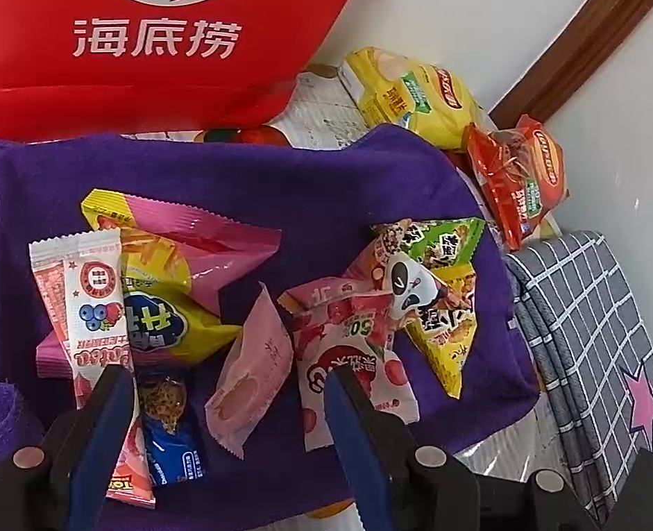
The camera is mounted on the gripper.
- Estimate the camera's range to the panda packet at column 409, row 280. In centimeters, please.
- 22 cm
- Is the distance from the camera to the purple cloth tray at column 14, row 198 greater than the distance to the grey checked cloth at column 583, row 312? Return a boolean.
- false
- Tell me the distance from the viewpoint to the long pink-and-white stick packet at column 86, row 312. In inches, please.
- 5 in
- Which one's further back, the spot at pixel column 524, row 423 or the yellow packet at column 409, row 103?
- the yellow packet at column 409, row 103
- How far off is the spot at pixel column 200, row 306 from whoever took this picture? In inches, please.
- 7 in
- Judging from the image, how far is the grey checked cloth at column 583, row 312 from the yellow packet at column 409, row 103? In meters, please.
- 0.28 m
